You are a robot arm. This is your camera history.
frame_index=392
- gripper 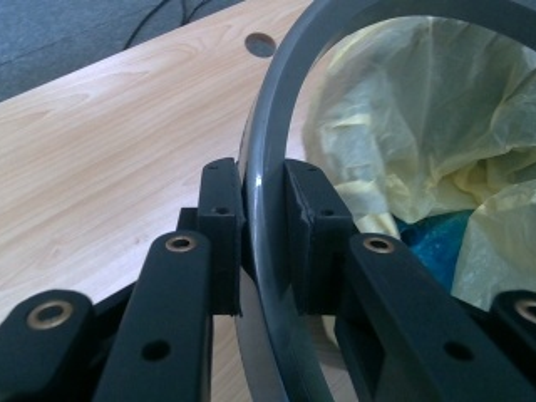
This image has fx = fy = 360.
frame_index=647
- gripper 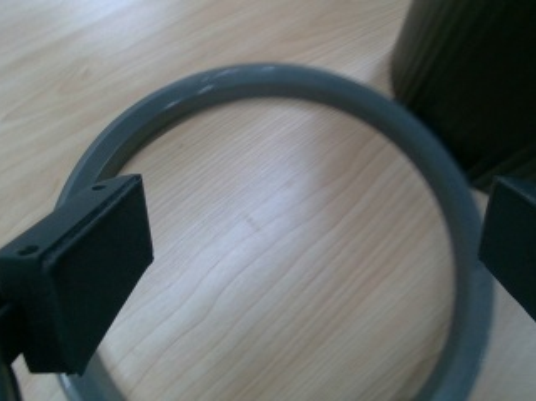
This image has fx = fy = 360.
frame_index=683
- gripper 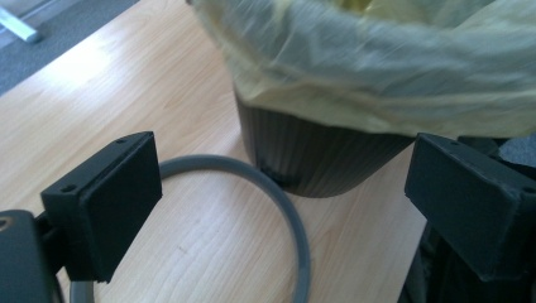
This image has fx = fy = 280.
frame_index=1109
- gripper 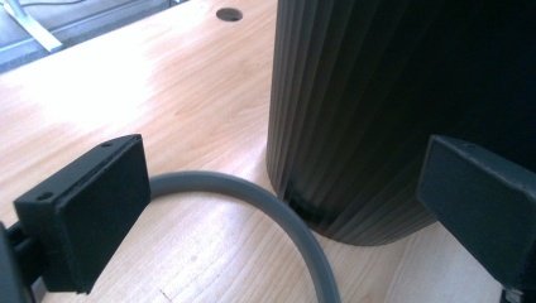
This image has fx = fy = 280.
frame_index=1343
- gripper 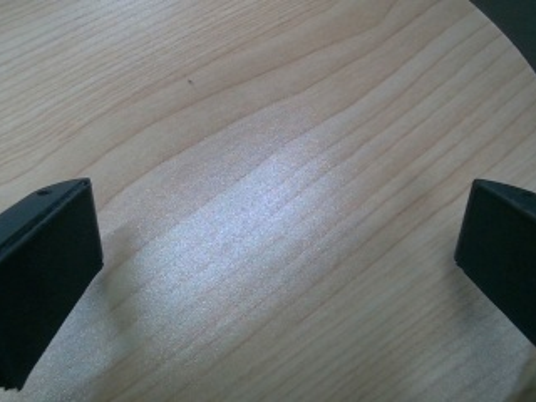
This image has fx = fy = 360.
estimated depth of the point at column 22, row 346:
6.0 centimetres
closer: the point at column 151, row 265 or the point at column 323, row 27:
the point at column 151, row 265
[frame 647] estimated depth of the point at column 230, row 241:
22.7 centimetres
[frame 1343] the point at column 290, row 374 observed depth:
9.3 centimetres
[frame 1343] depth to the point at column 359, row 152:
11.8 centimetres
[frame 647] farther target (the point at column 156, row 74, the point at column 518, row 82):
the point at column 156, row 74
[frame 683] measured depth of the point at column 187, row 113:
40.7 centimetres
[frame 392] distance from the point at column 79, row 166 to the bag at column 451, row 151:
38.3 centimetres
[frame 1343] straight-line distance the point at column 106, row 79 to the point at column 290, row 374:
11.0 centimetres
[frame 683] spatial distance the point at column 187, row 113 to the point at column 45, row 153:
19.6 centimetres
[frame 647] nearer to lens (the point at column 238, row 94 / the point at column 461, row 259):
the point at column 461, row 259
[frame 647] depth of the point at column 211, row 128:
25.6 centimetres
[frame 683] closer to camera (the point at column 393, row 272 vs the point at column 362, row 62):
the point at column 362, row 62
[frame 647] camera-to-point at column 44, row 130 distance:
25.2 centimetres
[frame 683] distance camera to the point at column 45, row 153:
36.8 centimetres
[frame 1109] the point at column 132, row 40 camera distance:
42.8 centimetres
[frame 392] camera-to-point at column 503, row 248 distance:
28.1 centimetres
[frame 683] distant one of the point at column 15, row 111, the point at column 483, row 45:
the point at column 15, row 111
